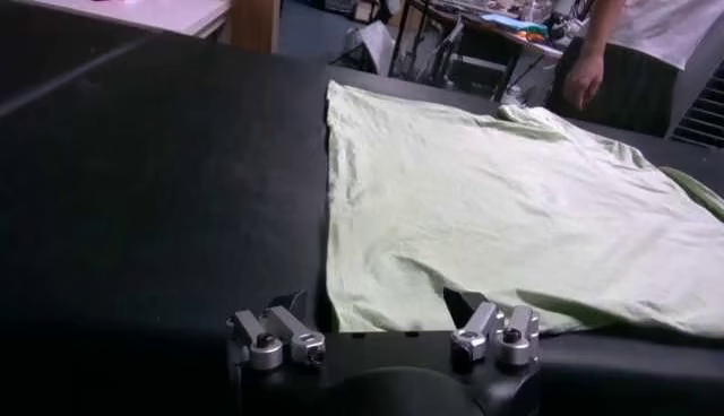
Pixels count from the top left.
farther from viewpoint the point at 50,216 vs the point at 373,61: The point at 373,61.
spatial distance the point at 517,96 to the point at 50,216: 323.8cm.
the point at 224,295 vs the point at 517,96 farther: The point at 517,96.
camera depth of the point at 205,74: 51.1cm.
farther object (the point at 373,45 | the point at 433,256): The point at 373,45.
